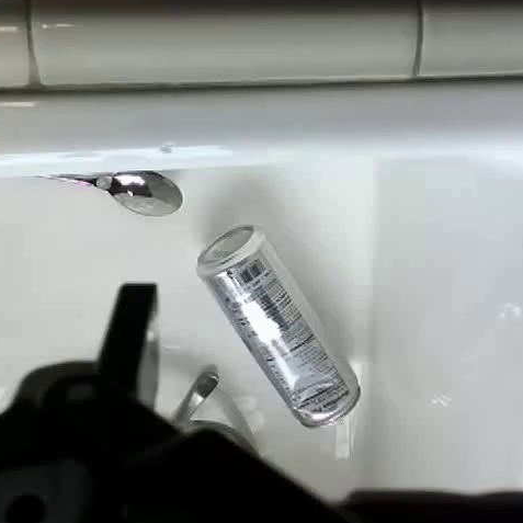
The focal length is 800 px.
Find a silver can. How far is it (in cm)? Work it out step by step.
Position in the image: (280, 329)
Edges: (219, 236), (341, 420)
Size in the image = √((341 − 219)² + (420 − 236)²) = 221 px
Real size ≈ 15.7 cm
Distance from the camera = focal length × real size ÷ size in the image = 800 × 15.7 ÷ 221 = 56.8 cm
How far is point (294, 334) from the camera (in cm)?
53.2
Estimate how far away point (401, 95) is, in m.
0.315
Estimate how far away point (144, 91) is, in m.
0.297
